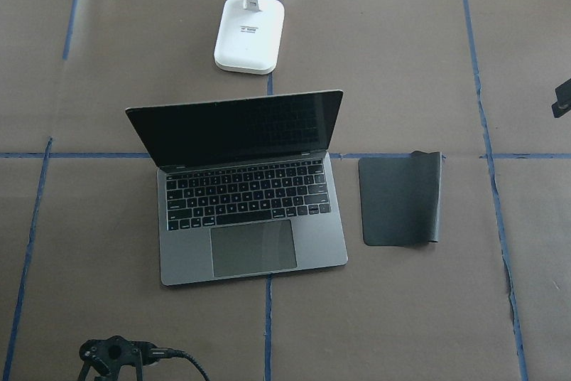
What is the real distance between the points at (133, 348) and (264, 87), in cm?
57.6
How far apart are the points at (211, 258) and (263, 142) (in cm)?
22.9
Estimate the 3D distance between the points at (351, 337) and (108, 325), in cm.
38.7
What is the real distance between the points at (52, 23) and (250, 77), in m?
0.419
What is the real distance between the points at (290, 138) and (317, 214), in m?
0.152
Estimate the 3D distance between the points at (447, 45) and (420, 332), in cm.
56.9
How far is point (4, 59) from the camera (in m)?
0.973
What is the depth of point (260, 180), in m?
0.866
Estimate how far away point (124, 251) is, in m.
0.830
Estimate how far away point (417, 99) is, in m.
0.939
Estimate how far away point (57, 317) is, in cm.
79.3
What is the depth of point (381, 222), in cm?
85.8
